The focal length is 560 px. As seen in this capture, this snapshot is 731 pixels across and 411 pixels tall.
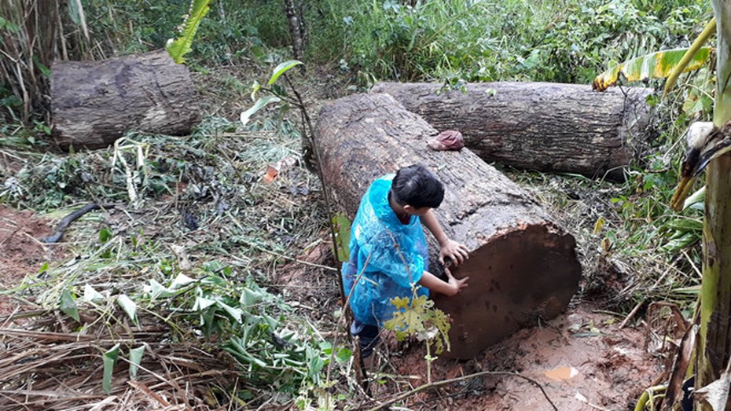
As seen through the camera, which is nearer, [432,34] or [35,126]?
[35,126]

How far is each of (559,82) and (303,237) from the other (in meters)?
3.02

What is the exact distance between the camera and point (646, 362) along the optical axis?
262 centimetres

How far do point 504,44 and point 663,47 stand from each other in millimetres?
1628

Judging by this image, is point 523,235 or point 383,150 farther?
point 383,150

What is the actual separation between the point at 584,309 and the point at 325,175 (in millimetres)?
1918

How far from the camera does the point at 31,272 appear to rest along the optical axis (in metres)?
3.48

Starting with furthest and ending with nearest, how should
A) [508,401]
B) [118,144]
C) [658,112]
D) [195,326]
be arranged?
[118,144] → [658,112] → [508,401] → [195,326]

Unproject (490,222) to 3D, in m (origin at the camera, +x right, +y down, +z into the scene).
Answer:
(0.59, 0.08, 2.62)

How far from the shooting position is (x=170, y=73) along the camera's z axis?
549 centimetres

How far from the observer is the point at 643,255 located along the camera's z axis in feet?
10.6

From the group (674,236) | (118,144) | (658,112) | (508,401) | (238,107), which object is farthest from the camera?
(238,107)

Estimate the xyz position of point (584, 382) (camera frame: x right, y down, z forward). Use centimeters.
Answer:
(101, 82, 257)

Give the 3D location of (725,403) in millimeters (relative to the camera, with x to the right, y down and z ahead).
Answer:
(929, 510, 1433)

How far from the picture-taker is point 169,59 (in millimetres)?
5637

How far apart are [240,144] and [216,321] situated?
348 centimetres

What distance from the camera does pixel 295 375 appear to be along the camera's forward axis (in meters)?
2.14

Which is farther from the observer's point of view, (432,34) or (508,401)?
(432,34)

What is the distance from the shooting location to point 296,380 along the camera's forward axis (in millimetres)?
2133

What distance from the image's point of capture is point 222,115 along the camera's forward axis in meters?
5.93

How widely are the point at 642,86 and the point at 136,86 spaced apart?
4564 mm

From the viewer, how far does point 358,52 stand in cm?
657

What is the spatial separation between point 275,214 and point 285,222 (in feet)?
0.41
